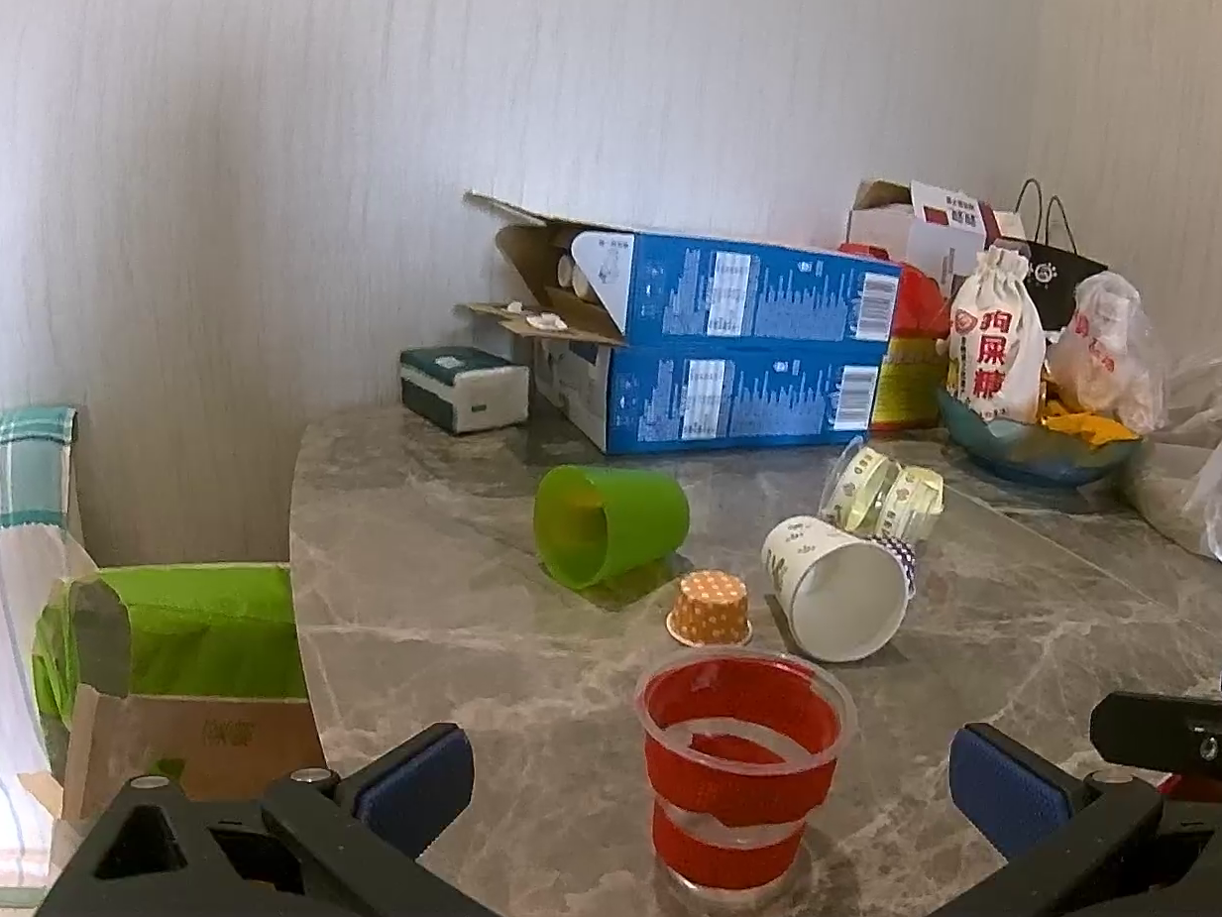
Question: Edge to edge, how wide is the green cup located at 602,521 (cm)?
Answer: Approximately 6.4 cm.

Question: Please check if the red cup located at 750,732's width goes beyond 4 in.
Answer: No.

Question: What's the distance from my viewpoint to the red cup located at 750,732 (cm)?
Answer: Approximately 26.1 cm.

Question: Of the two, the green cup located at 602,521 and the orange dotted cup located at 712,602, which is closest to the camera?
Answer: The orange dotted cup.

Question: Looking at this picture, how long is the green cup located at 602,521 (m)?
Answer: Approximately 0.095 m.

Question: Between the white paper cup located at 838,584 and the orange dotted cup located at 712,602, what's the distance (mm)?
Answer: Approximately 67 mm.

